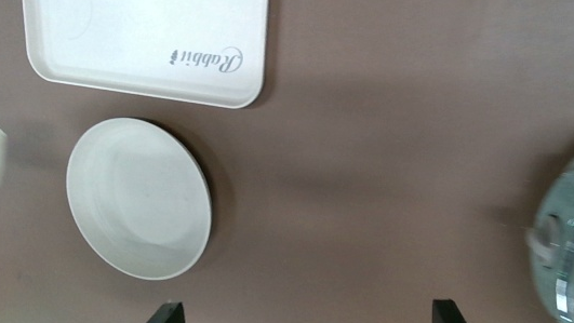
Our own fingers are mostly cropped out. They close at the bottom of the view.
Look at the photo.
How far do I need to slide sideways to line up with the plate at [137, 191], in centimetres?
Approximately 22.9 centimetres to the left.
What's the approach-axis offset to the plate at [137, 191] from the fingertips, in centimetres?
34.7 centimetres along the approach axis.
